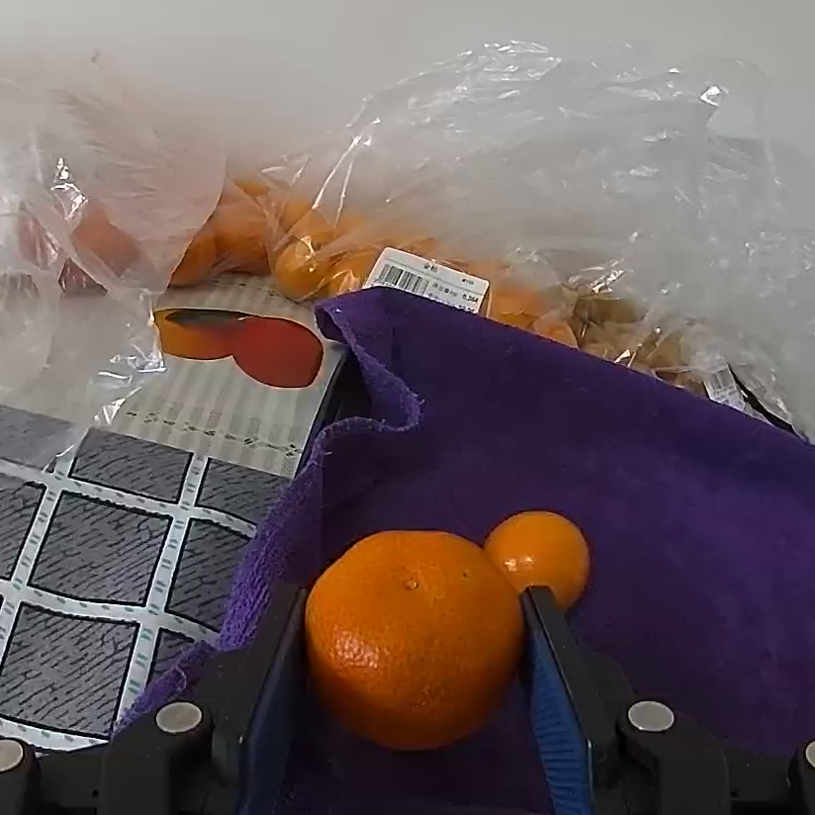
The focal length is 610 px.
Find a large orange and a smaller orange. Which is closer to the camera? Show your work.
Large orange: at (413, 636), depth ≈ 9.8 cm
Smaller orange: at (539, 552), depth ≈ 17.2 cm
Compare the depths: 9.8 < 17.2
Closer: large orange
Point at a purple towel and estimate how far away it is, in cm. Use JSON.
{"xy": [671, 473], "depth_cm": 27.0}
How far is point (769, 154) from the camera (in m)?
0.335
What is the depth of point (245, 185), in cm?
29.6
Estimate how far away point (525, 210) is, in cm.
32.0
